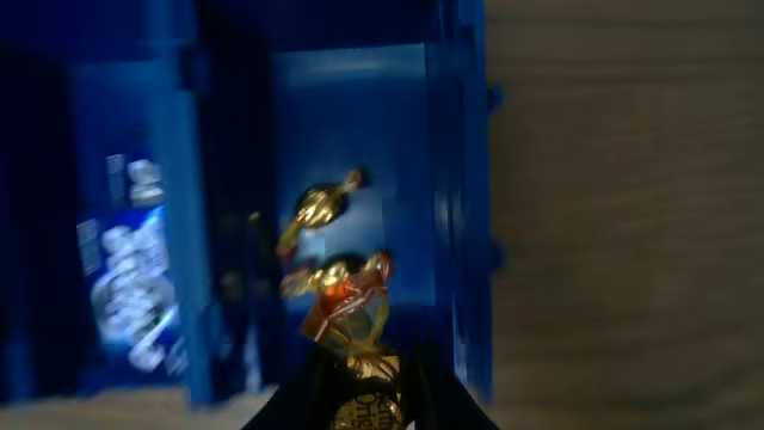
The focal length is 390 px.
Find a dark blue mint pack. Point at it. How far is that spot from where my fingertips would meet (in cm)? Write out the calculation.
Where the fingertips would meet: at (381, 339), depth ≈ 9.9 cm
Dark blue mint pack: at (136, 357), depth ≈ 15.9 cm
Forward = object depth - fingertip depth = 15.9 - 9.9 = 6.0 cm
Right of the fingertips ≈ -10.0 cm
Down from the fingertips ≈ 2.7 cm
Distance = sqrt(forward^2 + right^2 + down^2) = sqrt(6.0^2 + (-10.0)^2 + 2.7^2) = 12.0 cm
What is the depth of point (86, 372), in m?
0.182
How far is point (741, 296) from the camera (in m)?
0.211
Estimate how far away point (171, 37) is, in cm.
11.9
